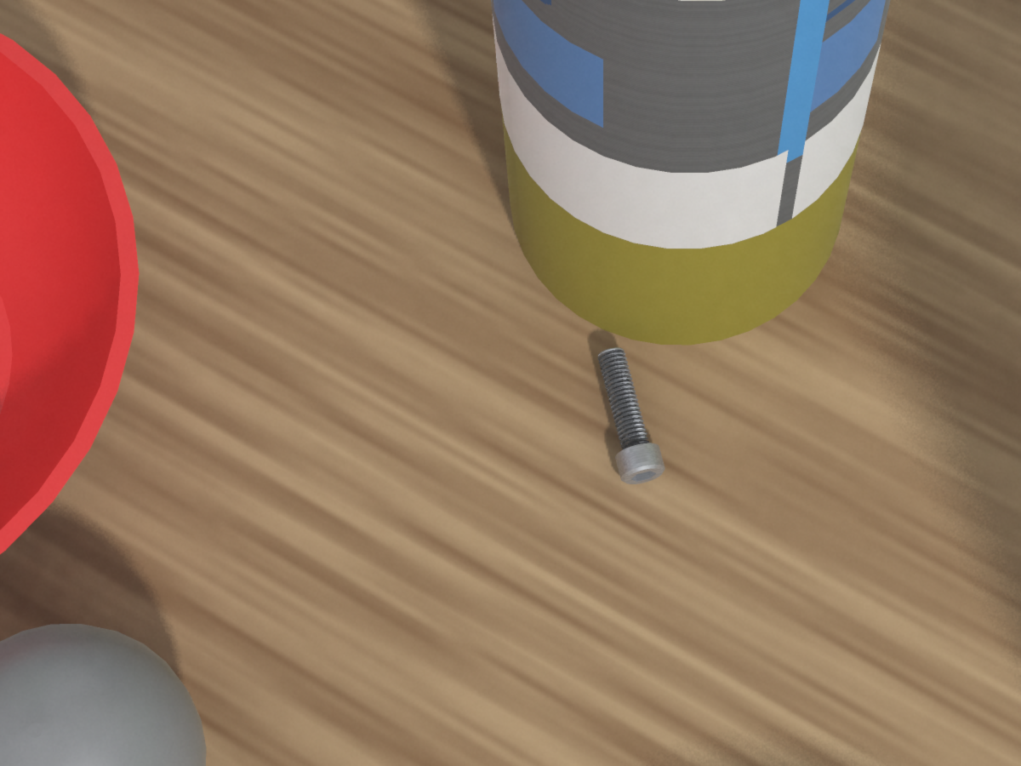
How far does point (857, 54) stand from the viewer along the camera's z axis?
327mm

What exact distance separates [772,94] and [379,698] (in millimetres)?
124

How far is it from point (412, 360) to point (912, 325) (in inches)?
3.46

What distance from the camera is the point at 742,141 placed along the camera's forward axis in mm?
330

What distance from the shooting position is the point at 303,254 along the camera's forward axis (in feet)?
1.342

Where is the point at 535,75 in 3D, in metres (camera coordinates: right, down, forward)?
(0.004, -0.045, 0.333)

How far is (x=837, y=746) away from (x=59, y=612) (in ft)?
0.433

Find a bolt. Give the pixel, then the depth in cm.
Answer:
(629, 421), 38.8 cm

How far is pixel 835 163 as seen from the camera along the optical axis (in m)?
0.359

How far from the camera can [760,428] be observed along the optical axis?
1.291 feet

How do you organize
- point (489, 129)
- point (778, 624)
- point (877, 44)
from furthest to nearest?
point (489, 129) > point (778, 624) > point (877, 44)

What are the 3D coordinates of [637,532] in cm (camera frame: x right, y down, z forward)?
(2.2, 2.5, 38.7)

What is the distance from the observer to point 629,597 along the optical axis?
38.3 cm

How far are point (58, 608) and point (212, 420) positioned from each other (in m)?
0.042

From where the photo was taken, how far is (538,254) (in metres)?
0.395

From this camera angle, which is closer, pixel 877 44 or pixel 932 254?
pixel 877 44

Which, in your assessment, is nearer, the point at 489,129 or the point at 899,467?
the point at 899,467

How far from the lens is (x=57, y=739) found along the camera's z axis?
1.098 ft
